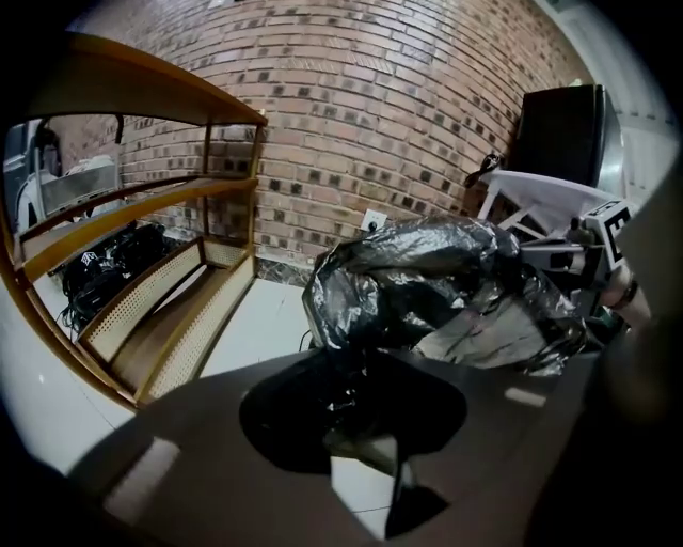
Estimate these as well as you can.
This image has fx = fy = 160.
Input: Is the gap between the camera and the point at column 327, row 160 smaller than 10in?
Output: No
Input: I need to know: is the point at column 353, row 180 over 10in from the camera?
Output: Yes
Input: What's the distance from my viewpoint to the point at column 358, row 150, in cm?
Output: 49.4cm
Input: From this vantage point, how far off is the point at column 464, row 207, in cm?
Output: 59.0cm
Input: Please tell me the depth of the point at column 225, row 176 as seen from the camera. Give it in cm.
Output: 51.1cm
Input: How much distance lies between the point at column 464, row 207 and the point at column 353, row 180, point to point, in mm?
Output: 500mm
